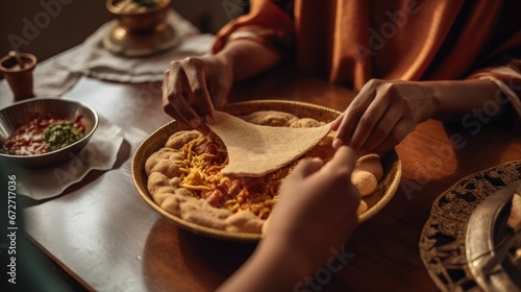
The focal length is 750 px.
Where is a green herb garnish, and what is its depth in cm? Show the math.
Position in the image: (61, 135)
Edges: (43, 139), (81, 131)
Span in the image = sqrt((81 - 43)**2 + (139 - 131)**2) = 39 px
Actual span ~ 5.5 cm
Distance from the camera = focal length * actual span / span in the image = 750 * 5.5 / 39 = 105.8 cm
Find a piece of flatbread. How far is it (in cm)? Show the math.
Position in the image: (263, 144)
Edges: (224, 144), (329, 130)
Span in the image = sqrt((329 - 224)**2 + (144 - 130)**2) = 106 px
Actual span ~ 13.2 cm
Distance from the camera = focal length * actual span / span in the image = 750 * 13.2 / 106 = 93.4 cm
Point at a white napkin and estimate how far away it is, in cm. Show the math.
Position in the image: (118, 64)
Edges: (34, 78), (214, 37)
Span in the image = sqrt((214 - 34)**2 + (78 - 37)**2) = 185 px
Actual span ~ 31.8 cm
Distance from the camera = focal length * actual span / span in the image = 750 * 31.8 / 185 = 128.9 cm
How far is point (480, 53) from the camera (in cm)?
111.2
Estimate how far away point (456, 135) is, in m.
1.041
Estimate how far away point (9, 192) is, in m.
0.977
